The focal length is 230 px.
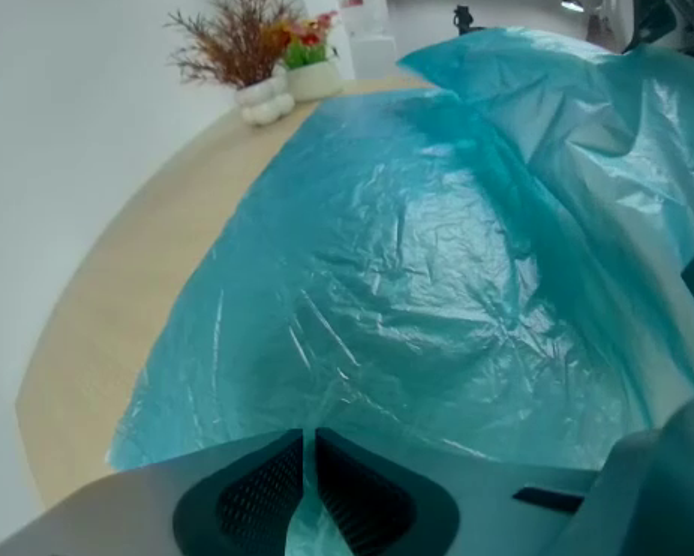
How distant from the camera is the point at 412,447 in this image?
9.9 cm

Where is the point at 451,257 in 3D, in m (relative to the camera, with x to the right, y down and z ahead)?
(0.072, -0.016, 0.153)

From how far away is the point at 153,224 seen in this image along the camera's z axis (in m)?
0.265

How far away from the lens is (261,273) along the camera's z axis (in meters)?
0.157

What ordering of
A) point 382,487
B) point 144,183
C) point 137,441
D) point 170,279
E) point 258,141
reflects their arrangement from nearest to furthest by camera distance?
1. point 382,487
2. point 137,441
3. point 170,279
4. point 258,141
5. point 144,183

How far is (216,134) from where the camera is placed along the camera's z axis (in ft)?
1.570

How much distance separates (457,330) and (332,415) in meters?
0.089

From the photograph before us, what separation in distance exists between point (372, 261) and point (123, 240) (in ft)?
1.303

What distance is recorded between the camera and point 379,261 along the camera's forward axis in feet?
0.504

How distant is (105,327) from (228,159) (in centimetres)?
31.4

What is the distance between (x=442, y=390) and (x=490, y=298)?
66 millimetres

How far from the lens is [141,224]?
0.280 meters

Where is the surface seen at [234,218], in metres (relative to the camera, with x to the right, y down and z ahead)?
(-0.115, -0.066, 0.218)

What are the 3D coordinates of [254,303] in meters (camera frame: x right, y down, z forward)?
(-0.063, 0.016, 0.144)

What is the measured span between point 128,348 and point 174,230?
0.522ft

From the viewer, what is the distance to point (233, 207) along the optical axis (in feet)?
0.766

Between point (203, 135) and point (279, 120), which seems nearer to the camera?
point (279, 120)

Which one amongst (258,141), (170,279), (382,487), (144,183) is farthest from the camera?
(144,183)

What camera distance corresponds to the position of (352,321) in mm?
135

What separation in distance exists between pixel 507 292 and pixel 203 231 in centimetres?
28.0

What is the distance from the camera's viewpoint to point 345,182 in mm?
209

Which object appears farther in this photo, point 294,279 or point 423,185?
point 423,185

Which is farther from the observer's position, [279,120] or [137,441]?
[279,120]
